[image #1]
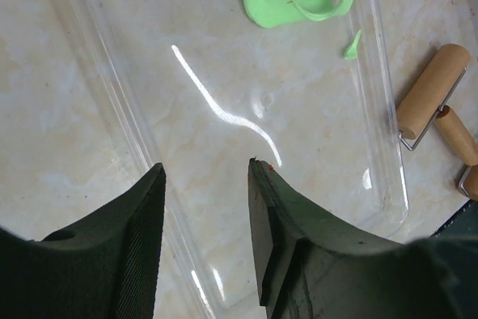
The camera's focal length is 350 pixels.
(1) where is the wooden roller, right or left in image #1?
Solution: right
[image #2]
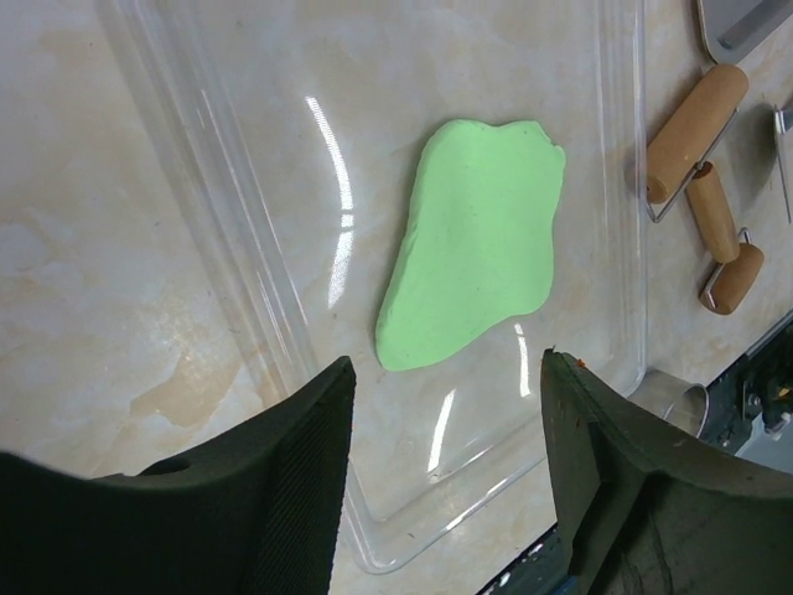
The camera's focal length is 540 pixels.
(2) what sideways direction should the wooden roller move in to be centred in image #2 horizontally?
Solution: left
